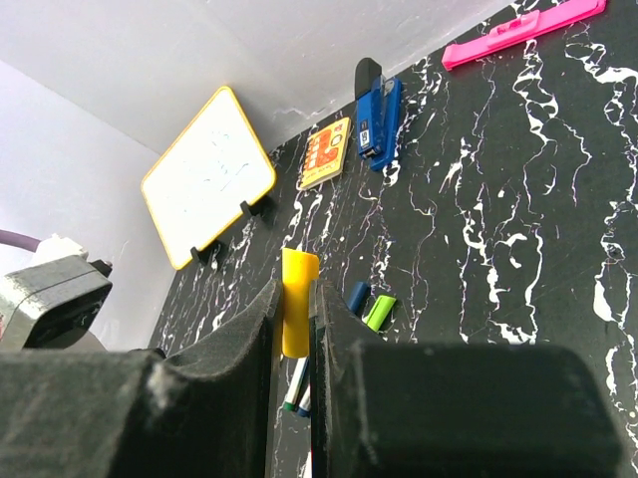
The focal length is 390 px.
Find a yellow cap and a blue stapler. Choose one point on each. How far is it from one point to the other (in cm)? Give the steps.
Yellow cap: at (300, 266), depth: about 14.5 cm
Blue stapler: at (377, 95), depth: about 48.4 cm
Gap across the image: about 20.7 cm
Depth gap = 48.4 - 14.5 = 33.9 cm
Distance = sqrt(gap across the image^2 + depth gap^2) = sqrt(20.7^2 + 33.9^2) = 39.7 cm
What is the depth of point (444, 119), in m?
0.428
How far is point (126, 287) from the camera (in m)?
0.788
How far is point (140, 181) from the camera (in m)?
0.848
